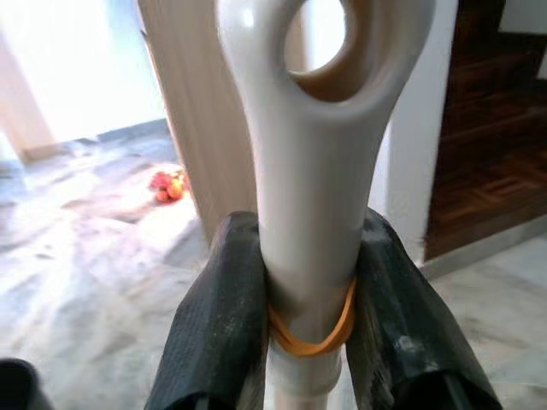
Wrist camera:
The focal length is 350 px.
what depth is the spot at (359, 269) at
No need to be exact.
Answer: 7 cm
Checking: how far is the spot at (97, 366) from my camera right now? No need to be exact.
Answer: 98 cm
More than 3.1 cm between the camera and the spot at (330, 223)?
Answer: yes
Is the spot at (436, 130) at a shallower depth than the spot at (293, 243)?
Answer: no
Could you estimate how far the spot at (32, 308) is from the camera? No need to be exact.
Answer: 124 cm
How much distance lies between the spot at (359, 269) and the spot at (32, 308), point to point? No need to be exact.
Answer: 150 cm
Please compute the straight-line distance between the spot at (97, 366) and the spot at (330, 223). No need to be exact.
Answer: 115 cm
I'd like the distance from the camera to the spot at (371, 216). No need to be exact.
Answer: 8 cm
